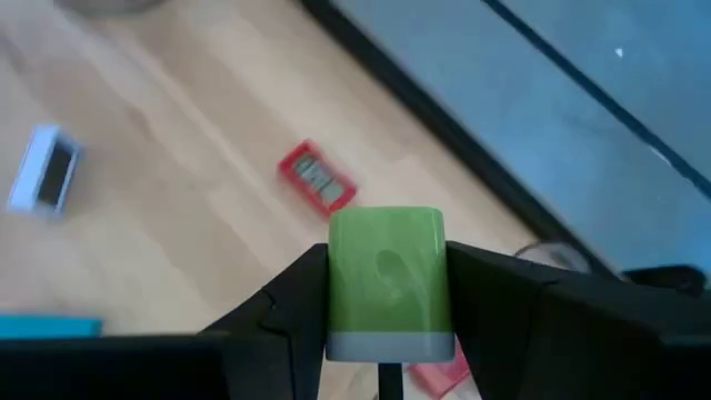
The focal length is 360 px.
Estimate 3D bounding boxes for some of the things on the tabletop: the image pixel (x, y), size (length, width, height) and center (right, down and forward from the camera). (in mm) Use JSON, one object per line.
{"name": "blue and white box", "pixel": [49, 163], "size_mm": [62, 17, 35], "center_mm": [-223, -18, 262]}

